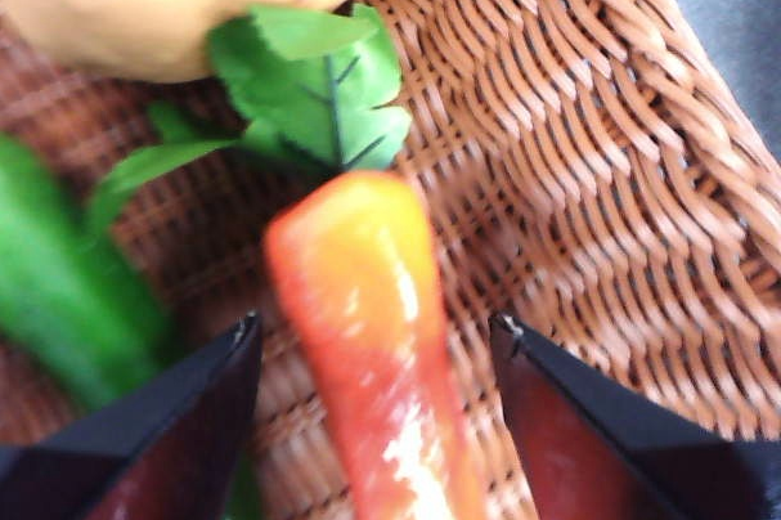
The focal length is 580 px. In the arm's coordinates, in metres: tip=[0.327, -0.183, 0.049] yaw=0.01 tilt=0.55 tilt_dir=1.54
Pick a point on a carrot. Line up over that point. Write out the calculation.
Carrot: pixel (371, 341)
Where the gripper would land: (378, 332)
Error right in the picture ≈ -0.002 m
Error up in the picture ≈ -0.002 m
Picture right, in the arm's axes = (cos(yaw), sin(yaw)) = (cos(0.01), sin(0.01)) = (1.000, 0.010)
Picture up, in the arm's axes = (-sin(yaw), cos(yaw)) = (-0.010, 1.000)
Move = error right * picture right + error up * picture up = -0.002 * (1.000, 0.010) + (-0.002) * (-0.010, 1.000) = (-0.002, -0.002) m
Goal = tip + move = (0.327, -0.183) + (-0.002, -0.002) = (0.325, -0.185) m
Distance to move = sqrt((-0.002)^2 + (-0.002)^2) = 0.003 m
Lined up before the move (within 0.02 m)? 0.003 < 0.02, so yes
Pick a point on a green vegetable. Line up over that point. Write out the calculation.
Green vegetable: pixel (35, 251)
Where the gripper would land: (378, 332)
Error right in the picture ≈ -0.076 m
Error up in the picture ≈ 0.018 m
Picture right, in the arm's axes = (cos(yaw), sin(yaw)) = (cos(0.01), sin(0.01)) = (1.000, 0.010)
Picture up, in the arm's axes = (-sin(yaw), cos(yaw)) = (-0.010, 1.000)
Move = error right * picture right + error up * picture up = -0.076 * (1.000, 0.010) + 0.018 * (-0.010, 1.000) = (-0.076, 0.017) m
Goal = tip + move = (0.327, -0.183) + (-0.076, 0.017) = (0.251, -0.166) m
Distance to move = sqrt((-0.076)^2 + 0.017^2) = 0.078 m
Lined up before the move (within 0.02 m)? 0.078 >= 0.02, so no
